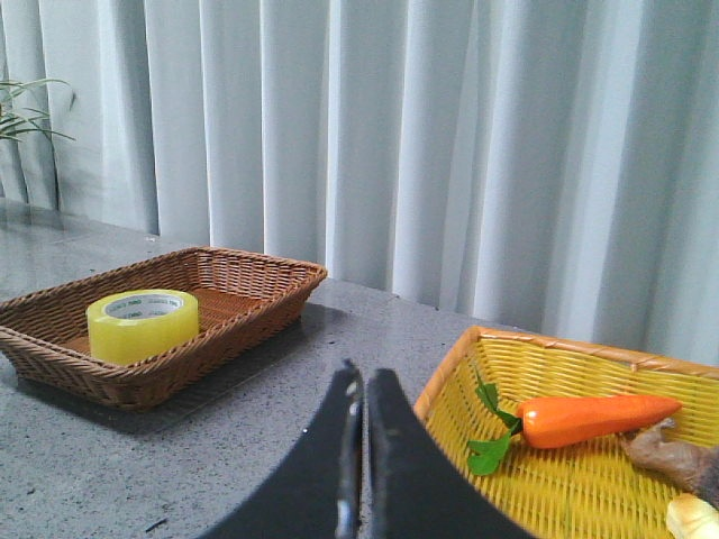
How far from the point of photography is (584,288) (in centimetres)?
69.3

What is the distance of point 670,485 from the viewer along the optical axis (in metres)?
0.426

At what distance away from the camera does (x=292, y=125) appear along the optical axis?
2.910ft

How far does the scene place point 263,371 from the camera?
0.590 metres

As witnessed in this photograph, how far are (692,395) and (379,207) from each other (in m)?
0.499

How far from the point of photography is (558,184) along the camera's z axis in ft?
2.319

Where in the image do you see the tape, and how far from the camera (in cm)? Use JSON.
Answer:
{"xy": [142, 323], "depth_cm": 54.8}

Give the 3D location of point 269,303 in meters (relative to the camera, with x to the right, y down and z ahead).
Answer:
(-0.104, 0.050, 0.602)

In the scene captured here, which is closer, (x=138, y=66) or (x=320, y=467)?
(x=320, y=467)

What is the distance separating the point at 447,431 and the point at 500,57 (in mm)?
466

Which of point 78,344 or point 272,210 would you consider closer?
point 78,344

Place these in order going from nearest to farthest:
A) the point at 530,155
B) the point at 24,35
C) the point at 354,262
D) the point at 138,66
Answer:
the point at 530,155 → the point at 354,262 → the point at 138,66 → the point at 24,35

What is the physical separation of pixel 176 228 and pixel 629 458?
0.905 meters

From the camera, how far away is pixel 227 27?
909 millimetres

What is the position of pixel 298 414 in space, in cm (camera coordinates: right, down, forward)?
(-6.2, 14.7, 51.7)

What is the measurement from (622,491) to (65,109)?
1.238 metres

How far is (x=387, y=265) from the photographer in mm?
873

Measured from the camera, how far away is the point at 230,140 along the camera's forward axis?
3.173 feet
